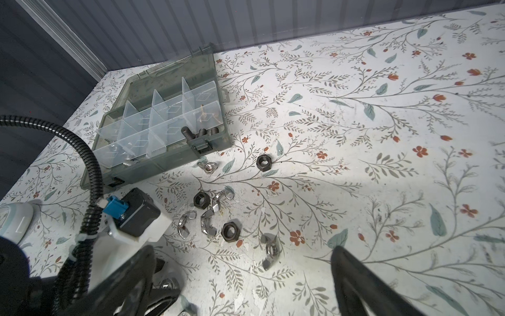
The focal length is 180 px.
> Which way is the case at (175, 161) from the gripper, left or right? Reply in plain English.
Left, I think.
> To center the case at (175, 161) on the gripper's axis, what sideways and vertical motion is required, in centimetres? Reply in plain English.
Go 13.3 centimetres left and 7.1 centimetres down.
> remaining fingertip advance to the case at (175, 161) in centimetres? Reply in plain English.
23.0 centimetres forward.
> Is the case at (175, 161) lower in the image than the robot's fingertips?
No.
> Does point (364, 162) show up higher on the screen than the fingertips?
Yes.
